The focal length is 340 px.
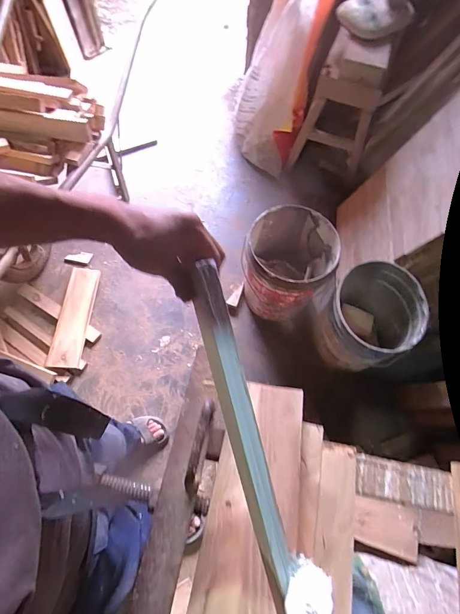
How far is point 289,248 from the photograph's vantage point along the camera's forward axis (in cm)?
134.0

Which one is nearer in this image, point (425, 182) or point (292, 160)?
point (425, 182)

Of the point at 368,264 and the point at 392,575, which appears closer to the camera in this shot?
the point at 392,575

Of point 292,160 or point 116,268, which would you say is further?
point 292,160

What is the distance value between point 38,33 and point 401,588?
10.428 feet

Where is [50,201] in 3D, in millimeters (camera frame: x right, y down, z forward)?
(-168, -99, 316)

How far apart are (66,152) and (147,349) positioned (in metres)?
0.77

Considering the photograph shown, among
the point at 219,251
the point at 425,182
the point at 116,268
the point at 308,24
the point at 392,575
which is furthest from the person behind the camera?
the point at 116,268

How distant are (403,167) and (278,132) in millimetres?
723

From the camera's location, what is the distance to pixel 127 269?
4.883 ft

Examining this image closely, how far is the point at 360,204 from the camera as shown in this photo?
4.633ft

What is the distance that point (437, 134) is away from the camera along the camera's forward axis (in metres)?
1.04

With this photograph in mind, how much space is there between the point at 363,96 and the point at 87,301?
4.458 feet

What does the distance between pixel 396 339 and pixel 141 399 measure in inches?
37.51

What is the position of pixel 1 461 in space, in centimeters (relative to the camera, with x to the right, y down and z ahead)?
(-14.8, 10.0, 21.9)

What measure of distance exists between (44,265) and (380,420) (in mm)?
1519

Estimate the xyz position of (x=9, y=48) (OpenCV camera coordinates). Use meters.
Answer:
(-1.232, -1.443, 1.891)

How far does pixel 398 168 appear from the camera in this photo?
46.74 inches

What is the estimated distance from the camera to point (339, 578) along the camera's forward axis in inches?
19.12

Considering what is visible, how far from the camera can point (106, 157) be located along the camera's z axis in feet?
5.59

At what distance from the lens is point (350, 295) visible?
1.30m

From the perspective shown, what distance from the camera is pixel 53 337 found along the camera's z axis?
4.373 ft

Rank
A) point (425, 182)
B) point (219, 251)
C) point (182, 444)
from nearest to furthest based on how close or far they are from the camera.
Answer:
1. point (219, 251)
2. point (182, 444)
3. point (425, 182)
